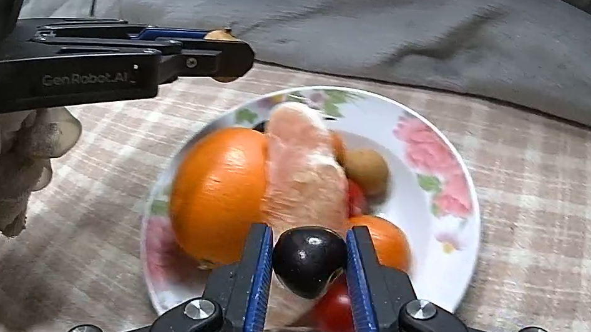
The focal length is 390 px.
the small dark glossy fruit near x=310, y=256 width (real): 2 cm
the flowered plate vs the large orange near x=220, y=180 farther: the flowered plate
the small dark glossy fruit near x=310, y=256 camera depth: 12 cm
